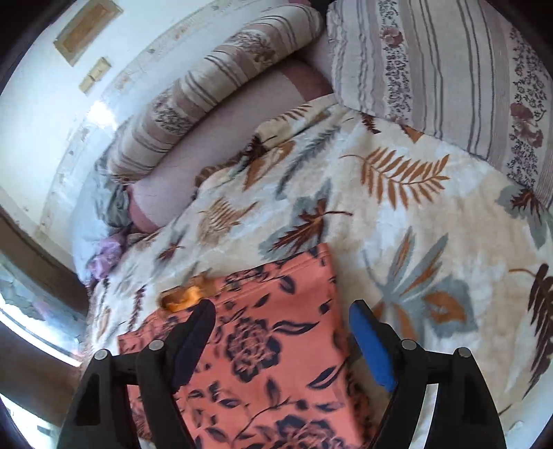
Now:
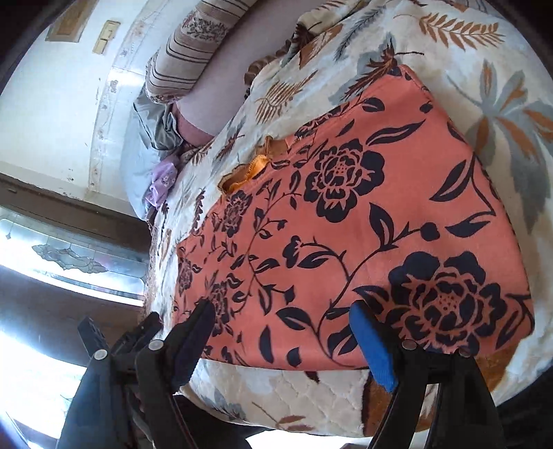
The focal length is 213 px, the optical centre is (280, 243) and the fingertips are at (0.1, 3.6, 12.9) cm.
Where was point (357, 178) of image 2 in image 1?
[262, 354]
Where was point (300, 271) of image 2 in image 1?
[220, 406]
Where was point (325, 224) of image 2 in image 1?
[237, 381]
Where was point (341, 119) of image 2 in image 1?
[261, 287]
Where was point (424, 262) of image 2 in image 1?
[296, 421]
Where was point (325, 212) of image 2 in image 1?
[236, 372]
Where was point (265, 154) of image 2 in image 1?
[199, 287]
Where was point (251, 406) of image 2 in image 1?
out of view
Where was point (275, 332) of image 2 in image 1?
[204, 440]
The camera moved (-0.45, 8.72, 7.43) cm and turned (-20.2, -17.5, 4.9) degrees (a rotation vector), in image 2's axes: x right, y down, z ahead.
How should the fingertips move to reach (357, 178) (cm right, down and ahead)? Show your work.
Same point in image 1: (262, 354)
Lens distortion: too large to triangulate
Depth by eye ≈ 14.7 cm
Right of the camera ≈ 5.8 cm
Down from the camera ≈ -4.9 cm
From the fingertips = (right, down, depth) - fingertips = (5.8, -4.9, 14.7) - (0.1, 3.6, 12.9) = (5.7, -8.5, 1.8) cm
Between the fingers? no
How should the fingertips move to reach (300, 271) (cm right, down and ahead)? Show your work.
Same point in image 1: (220, 406)
Lens distortion: too large to triangulate
Depth by eye ≈ 16.2 cm
Right of the camera = (x - centre x) × depth / focal length = (300 - 280) × 16.2 / 213 = 1.5 cm
Down from the camera = (y - centre y) × depth / focal length = (271 - 243) × 16.2 / 213 = 2.1 cm
From the fingertips = (right, down, depth) - fingertips = (1.5, 2.1, 16.2) - (0.1, 3.6, 12.9) = (1.4, -1.5, 3.3) cm
Between the fingers? no
